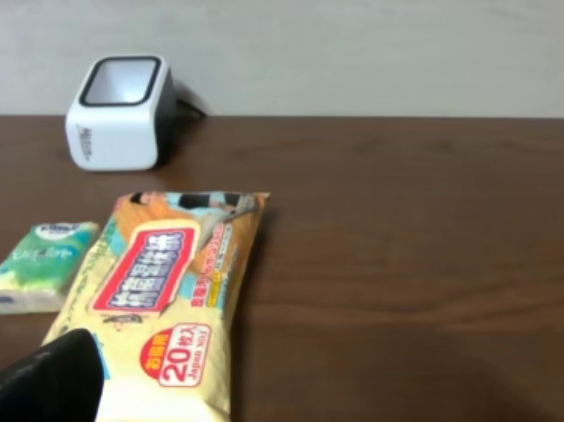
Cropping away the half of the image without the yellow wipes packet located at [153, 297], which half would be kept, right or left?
left
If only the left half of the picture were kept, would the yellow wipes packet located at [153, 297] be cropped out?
no
